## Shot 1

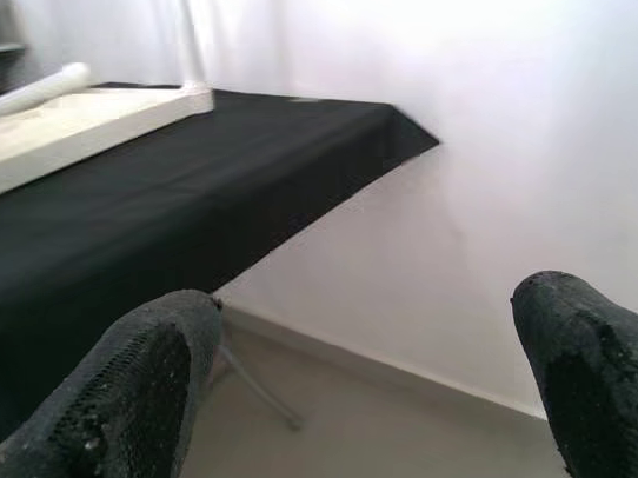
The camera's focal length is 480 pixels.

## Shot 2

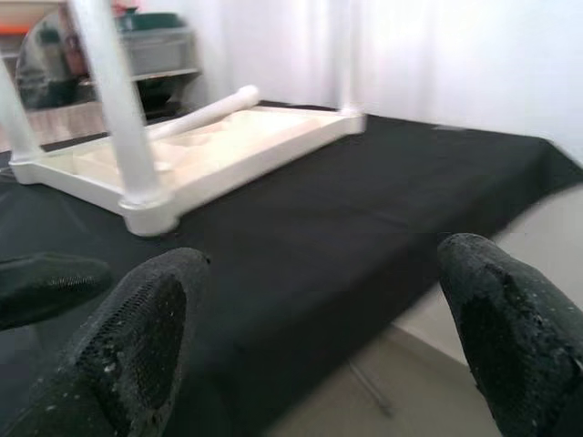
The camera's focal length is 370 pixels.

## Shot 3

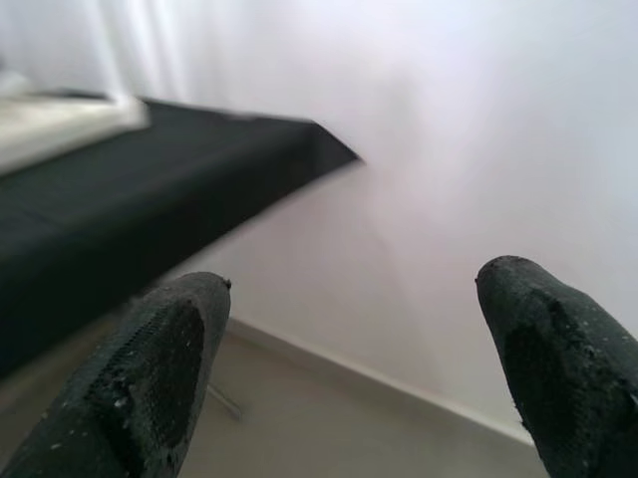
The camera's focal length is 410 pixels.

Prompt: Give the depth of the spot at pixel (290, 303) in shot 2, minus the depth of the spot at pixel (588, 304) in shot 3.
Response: 246 mm

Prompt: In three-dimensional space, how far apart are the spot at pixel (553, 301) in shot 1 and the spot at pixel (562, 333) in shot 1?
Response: Around 8 mm

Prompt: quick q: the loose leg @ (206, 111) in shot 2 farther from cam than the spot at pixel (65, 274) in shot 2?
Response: Yes

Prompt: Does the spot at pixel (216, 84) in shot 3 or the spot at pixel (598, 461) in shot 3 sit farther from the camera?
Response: The spot at pixel (216, 84) in shot 3

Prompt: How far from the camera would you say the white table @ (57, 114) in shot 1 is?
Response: Around 808 mm

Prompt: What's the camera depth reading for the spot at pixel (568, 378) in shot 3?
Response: Around 65 mm

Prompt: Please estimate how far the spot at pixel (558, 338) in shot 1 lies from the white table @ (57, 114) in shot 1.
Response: Around 901 mm

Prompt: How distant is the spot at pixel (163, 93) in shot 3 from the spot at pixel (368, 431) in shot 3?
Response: Around 859 mm

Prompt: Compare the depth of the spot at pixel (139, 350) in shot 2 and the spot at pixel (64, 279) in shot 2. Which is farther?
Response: The spot at pixel (64, 279) in shot 2

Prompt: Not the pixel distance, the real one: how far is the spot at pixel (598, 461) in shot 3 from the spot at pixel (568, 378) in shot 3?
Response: Around 12 mm

